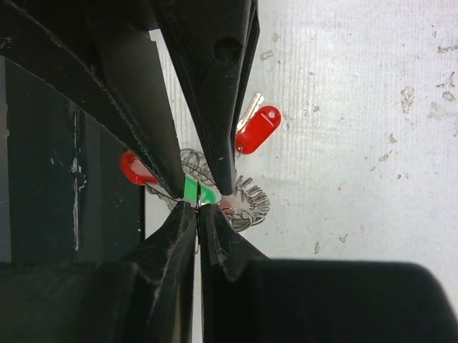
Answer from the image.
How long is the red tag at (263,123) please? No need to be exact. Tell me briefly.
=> The length of the red tag at (263,123) is about 5 centimeters.
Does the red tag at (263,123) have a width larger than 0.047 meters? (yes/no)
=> No
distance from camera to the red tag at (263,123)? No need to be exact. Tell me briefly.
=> The range from the camera to the red tag at (263,123) is 27 centimeters.
